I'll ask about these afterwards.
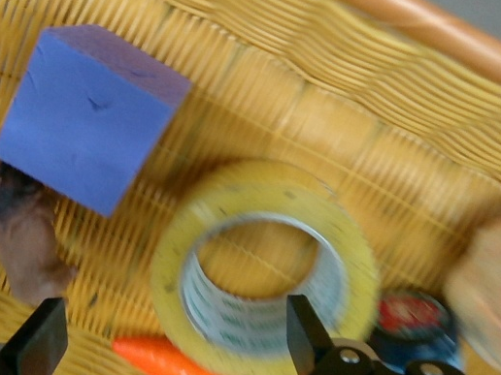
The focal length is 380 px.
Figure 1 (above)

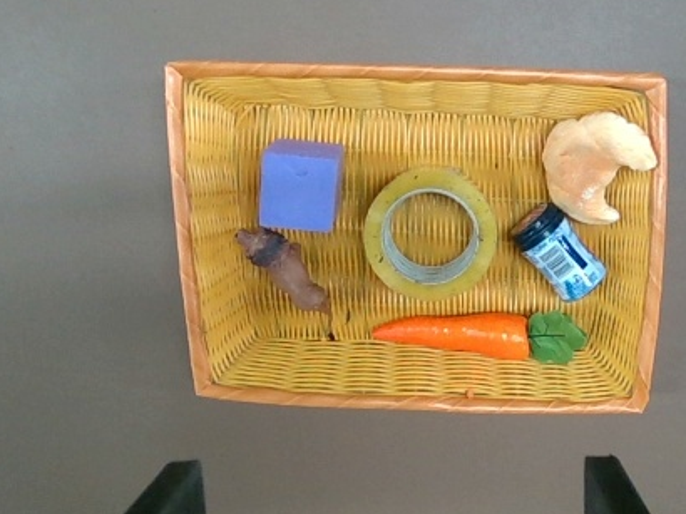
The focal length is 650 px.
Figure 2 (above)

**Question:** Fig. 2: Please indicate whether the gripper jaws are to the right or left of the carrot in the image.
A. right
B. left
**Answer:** B

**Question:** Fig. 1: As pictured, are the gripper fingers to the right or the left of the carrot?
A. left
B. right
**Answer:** B

